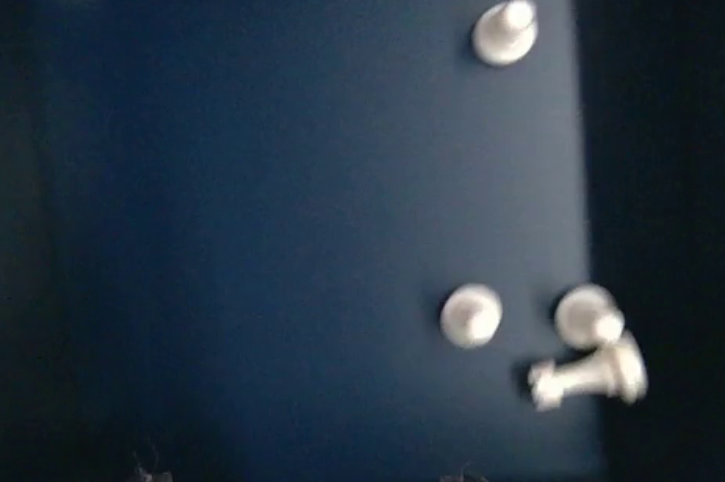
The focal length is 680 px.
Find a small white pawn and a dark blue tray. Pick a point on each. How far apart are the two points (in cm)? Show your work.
Small white pawn: at (608, 374), depth ~ 18.2 cm
Dark blue tray: at (248, 160), depth ~ 20.0 cm
Gap in the image plane ~ 11.5 cm
Depth gap = 20.0 - 18.2 = 1.8 cm
Straight-line distance = sqrt(gap in the image plane**2 + depth gap**2) = sqrt(11.5**2 + 1.8**2) = 11.6 cm
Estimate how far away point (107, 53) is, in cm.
20.3
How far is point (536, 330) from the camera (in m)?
0.193
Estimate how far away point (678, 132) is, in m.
0.184
